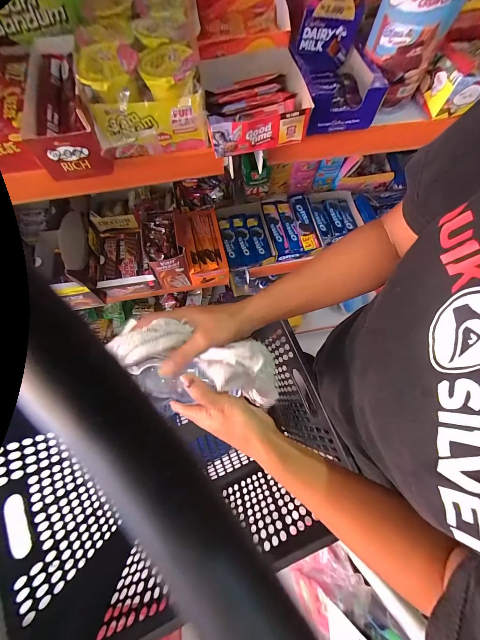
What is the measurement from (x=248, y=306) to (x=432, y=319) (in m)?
0.174

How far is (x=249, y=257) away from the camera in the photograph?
2.499 feet

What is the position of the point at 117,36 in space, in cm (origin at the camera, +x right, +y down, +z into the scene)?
(-15.0, -34.6, 31.7)

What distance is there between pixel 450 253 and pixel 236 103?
361 mm

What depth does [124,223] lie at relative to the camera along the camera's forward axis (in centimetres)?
71.3

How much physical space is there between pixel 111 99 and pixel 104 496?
770 millimetres

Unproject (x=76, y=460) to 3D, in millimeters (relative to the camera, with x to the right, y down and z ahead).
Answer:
(-369, 318, 587)

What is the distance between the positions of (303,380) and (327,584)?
0.417 m

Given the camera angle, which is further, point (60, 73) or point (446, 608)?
point (60, 73)

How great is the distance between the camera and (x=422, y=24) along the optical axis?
1.086ft

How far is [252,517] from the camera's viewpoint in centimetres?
53.1

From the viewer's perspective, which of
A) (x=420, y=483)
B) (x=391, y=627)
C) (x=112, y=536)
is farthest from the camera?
(x=112, y=536)

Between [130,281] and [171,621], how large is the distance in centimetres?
64.9

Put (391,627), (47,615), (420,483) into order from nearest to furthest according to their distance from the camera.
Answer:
(420,483) < (391,627) < (47,615)

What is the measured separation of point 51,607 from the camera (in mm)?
412

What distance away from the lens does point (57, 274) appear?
0.748m

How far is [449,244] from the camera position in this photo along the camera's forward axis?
7.38 inches

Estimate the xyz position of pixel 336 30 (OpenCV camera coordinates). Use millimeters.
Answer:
(142, -425, 382)

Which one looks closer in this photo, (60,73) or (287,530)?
(60,73)

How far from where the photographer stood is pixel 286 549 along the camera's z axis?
1.376ft

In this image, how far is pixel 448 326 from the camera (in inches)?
7.15

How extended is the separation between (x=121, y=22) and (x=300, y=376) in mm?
577

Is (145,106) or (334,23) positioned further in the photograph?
(334,23)
